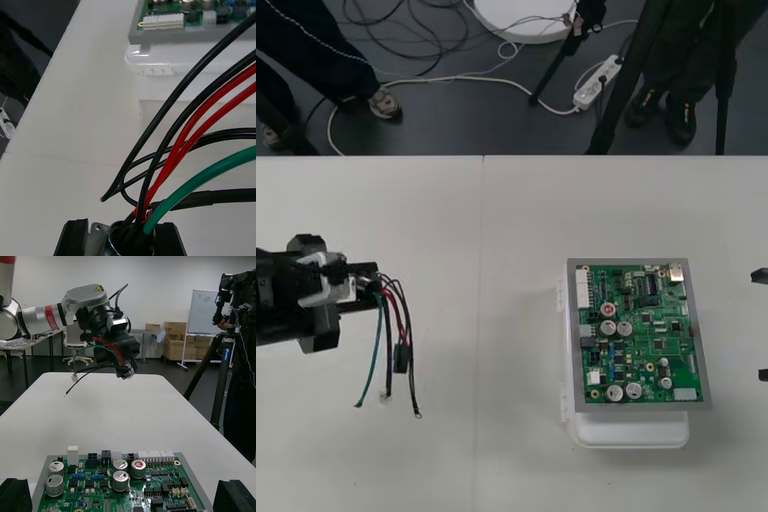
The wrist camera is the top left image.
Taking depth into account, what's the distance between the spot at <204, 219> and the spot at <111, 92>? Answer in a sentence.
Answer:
I'd say 11.4 inches.
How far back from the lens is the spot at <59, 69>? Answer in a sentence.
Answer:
It's 20.6 inches away.
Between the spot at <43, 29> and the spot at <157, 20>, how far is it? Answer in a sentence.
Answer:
I'd say 79.6 inches.
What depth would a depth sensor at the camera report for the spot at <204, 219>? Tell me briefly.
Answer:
11.0 inches or so.
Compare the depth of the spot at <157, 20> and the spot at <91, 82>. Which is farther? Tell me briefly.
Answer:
Looks like the spot at <91, 82>.
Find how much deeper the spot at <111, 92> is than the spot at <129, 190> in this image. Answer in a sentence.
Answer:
It's 4.7 inches deeper.
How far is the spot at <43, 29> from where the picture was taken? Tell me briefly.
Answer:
Estimated at 76.7 inches.
